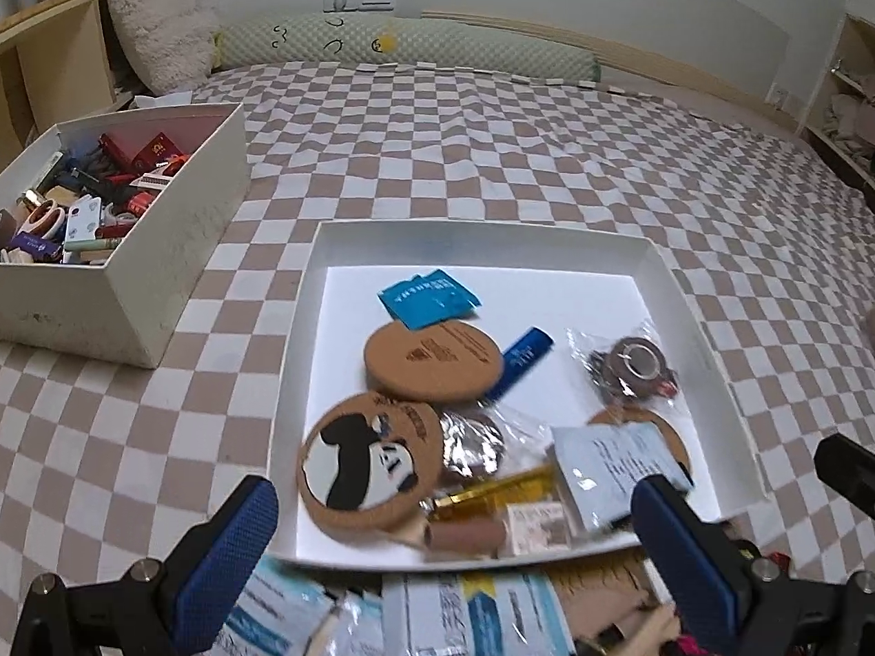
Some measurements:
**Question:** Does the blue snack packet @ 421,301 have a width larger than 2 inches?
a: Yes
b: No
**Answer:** a

